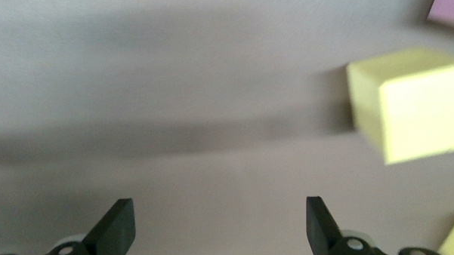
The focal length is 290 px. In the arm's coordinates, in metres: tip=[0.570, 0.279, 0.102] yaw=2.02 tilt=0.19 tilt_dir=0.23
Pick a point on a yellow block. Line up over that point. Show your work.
Yellow block: at (412, 105)
Spot straight below the gripper: (232, 125)
Error right in the image ≈ 0.123 m
Error up in the image ≈ 0.041 m
Image right, in the arm's axes = (cos(yaw), sin(yaw)) = (cos(2.02), sin(2.02)) = (-0.434, 0.901)
Image up, in the arm's axes = (-sin(yaw), cos(yaw)) = (-0.901, -0.434)
Move = error right * image right + error up * image up = 0.123 * (-0.434, 0.901) + 0.041 * (-0.901, -0.434) = (-0.090, 0.093) m
New position = tip + move = (0.570, 0.279) + (-0.090, 0.093) = (0.480, 0.372) m
Distance to move = sqrt((-0.090)^2 + 0.093^2) = 0.129 m
Lined up to begin with (within 0.02 m)? 0.129 >= 0.02, so no
